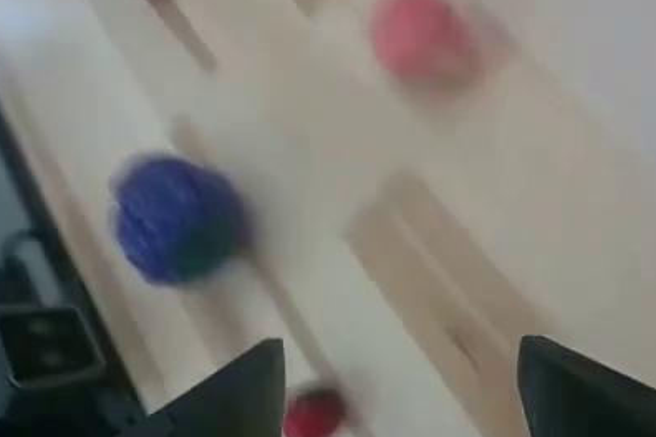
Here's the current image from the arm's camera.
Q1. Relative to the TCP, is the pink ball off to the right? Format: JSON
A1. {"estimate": true}

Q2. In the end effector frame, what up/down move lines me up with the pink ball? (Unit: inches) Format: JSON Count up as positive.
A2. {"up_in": 2.5}

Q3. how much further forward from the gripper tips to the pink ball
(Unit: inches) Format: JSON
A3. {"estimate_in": 3.3}

